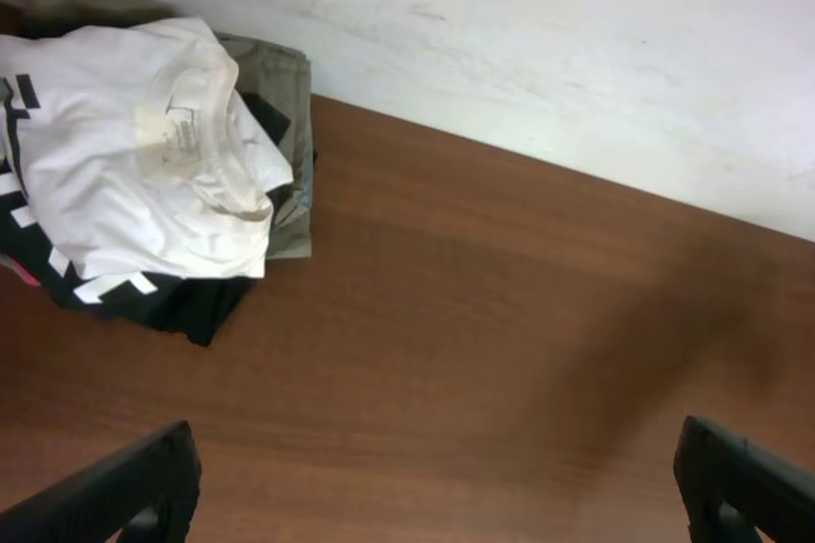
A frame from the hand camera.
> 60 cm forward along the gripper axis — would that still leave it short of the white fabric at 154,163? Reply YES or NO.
NO
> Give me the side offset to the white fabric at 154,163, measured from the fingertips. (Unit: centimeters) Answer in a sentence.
Lining my fingers up with the white fabric at 154,163 takes a sideways move of 24.5 cm left.
